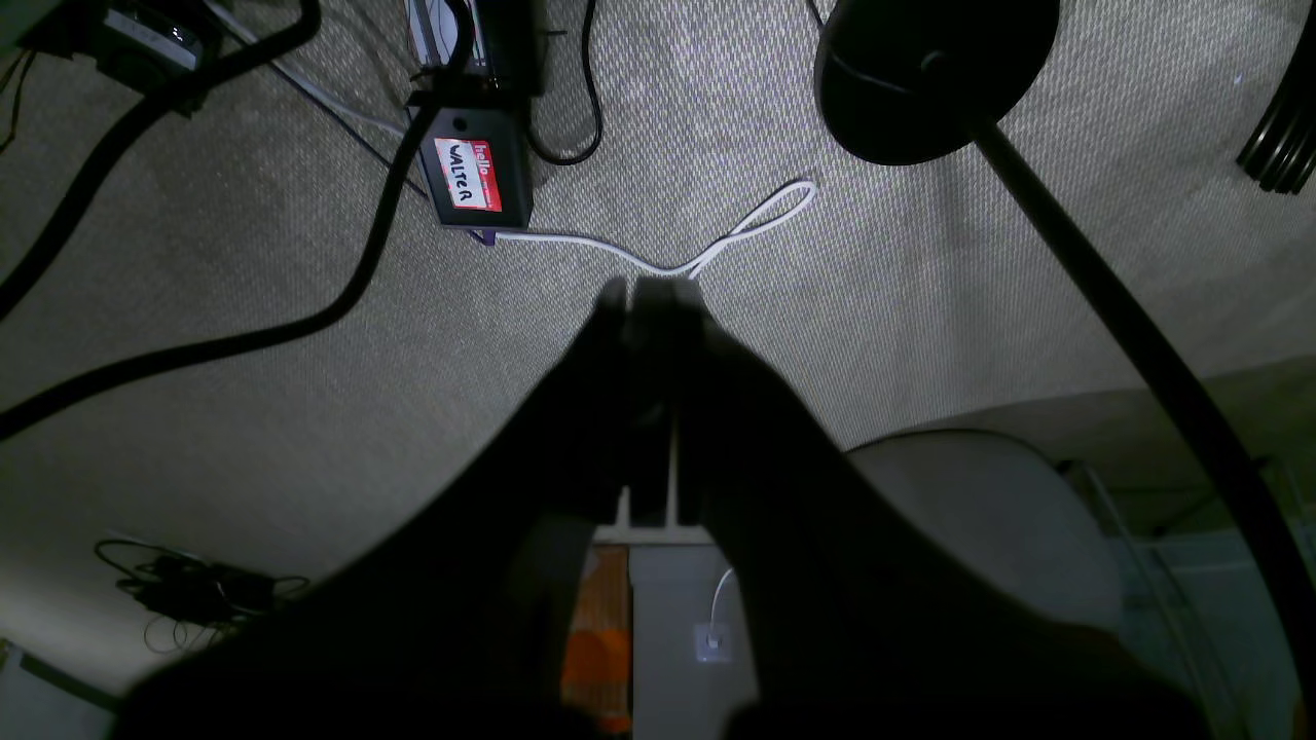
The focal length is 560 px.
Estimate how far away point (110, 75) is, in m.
0.492
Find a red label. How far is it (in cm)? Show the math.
Location: (473, 175)
Edges: (461, 139), (475, 209)
Apparent size = sqrt((475 - 461)**2 + (209 - 139)**2) = 71 px
Physical size ~ 7.0 cm
Distance = focal length * physical size / apparent size = 560 * 7.0 / 71 = 55.2 cm
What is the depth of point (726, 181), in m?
0.647
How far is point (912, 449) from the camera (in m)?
1.103
